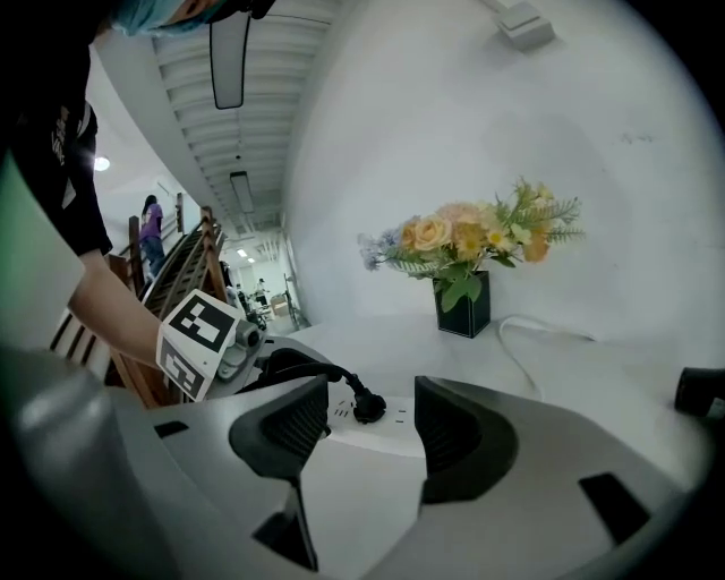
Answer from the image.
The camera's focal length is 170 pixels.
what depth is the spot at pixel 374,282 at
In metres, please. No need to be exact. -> 0.79 metres.
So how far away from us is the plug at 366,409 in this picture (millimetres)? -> 151 millimetres.
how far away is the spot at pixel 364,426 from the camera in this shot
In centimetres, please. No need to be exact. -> 15 centimetres.
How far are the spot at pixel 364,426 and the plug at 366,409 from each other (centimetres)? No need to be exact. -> 2 centimetres.
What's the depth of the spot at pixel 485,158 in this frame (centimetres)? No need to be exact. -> 25 centimetres.
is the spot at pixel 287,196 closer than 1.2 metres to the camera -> No.
